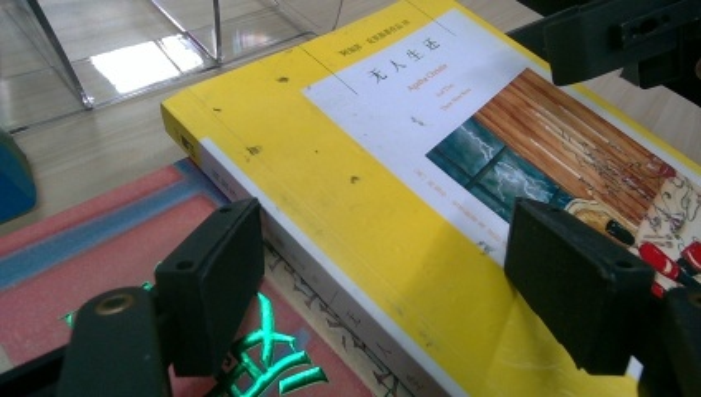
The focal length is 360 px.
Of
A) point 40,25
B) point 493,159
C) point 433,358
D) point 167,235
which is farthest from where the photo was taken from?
point 40,25

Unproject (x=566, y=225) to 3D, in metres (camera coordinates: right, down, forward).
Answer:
(0.045, 0.006, 0.075)

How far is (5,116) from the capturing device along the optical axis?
0.18 meters

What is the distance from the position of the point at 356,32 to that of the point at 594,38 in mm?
89

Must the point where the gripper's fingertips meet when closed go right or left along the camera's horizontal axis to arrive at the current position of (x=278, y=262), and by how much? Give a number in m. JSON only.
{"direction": "left", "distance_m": 0.029}

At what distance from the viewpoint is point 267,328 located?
0.09m

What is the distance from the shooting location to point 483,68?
156 mm

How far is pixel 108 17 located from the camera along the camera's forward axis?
0.24 meters

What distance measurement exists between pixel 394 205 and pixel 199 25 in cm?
23.7

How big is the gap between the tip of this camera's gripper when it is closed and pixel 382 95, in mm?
51

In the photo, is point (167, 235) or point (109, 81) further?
point (109, 81)

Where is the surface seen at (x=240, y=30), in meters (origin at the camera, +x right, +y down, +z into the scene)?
(-0.082, -0.124, 0.264)

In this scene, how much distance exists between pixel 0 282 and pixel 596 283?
127 millimetres

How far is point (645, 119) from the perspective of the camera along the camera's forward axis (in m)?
0.33

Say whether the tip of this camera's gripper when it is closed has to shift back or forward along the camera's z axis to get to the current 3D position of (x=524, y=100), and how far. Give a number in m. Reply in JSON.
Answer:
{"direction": "forward", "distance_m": 0.037}

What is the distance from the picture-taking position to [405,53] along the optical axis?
151 mm

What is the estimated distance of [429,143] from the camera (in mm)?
126

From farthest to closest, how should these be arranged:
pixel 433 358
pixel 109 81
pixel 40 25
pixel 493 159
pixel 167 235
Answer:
pixel 109 81 > pixel 40 25 > pixel 493 159 > pixel 167 235 > pixel 433 358

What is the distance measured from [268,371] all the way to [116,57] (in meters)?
0.22

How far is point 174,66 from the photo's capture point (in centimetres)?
22.6

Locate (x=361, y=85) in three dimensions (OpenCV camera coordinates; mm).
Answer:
(4, -43, 135)

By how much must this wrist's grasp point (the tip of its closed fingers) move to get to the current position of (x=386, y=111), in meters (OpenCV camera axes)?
(0.003, -0.039, 0.017)

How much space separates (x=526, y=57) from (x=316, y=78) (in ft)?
0.34

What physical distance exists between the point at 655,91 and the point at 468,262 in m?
0.41

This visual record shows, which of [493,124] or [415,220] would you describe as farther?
[493,124]

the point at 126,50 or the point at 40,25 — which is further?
the point at 126,50

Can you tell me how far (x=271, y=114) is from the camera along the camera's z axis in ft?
0.35
